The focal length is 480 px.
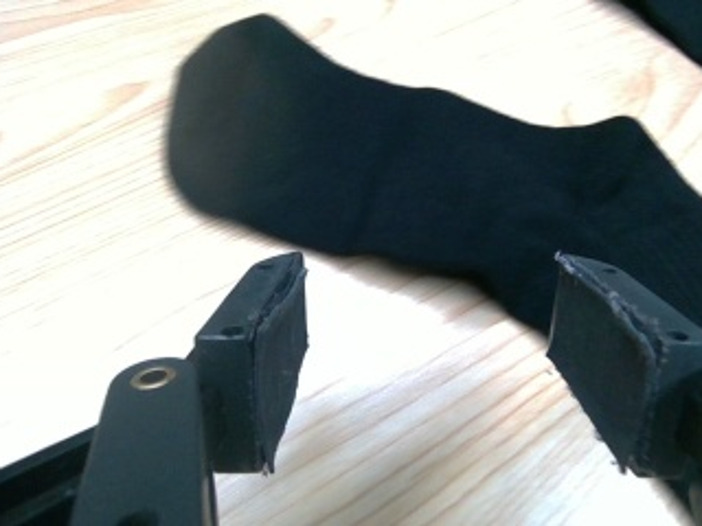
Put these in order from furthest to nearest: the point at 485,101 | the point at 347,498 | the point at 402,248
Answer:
the point at 485,101 > the point at 402,248 > the point at 347,498

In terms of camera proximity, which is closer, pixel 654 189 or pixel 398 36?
pixel 654 189

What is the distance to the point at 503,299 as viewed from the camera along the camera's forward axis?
0.14 m

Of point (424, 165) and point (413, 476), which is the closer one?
point (413, 476)

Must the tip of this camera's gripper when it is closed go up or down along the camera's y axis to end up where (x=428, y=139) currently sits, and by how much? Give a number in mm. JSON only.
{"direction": "up", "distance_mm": 51}

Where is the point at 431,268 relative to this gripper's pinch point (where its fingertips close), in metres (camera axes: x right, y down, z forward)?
(0.006, -0.006, 0.027)

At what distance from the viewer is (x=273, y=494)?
0.360ft

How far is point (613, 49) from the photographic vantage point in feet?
0.67

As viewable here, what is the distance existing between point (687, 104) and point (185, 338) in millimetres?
209

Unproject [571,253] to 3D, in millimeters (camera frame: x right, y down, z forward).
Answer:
(66, -3, 139)

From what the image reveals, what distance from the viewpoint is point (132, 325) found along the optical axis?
13.2 centimetres

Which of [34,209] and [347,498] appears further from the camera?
[34,209]

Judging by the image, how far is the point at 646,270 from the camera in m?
0.14

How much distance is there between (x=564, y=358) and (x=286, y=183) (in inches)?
3.88

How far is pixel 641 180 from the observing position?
15.5 centimetres

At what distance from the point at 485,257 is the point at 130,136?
127 millimetres

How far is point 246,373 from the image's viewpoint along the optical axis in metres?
0.07

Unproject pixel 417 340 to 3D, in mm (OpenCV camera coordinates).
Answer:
(18, 21, 130)

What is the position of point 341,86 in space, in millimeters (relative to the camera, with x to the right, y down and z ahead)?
(-3, -65, 175)

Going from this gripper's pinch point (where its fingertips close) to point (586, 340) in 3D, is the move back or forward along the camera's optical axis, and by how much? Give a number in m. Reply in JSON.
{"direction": "back", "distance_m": 0.030}

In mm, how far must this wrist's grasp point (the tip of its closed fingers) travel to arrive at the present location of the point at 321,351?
34

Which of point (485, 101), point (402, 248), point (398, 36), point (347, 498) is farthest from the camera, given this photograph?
point (398, 36)

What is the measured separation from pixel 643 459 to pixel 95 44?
226 mm

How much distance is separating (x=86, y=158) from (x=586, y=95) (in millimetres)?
188

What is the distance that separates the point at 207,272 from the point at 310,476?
0.210 feet

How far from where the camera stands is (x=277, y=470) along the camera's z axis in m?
0.11

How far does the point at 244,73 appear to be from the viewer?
0.571ft
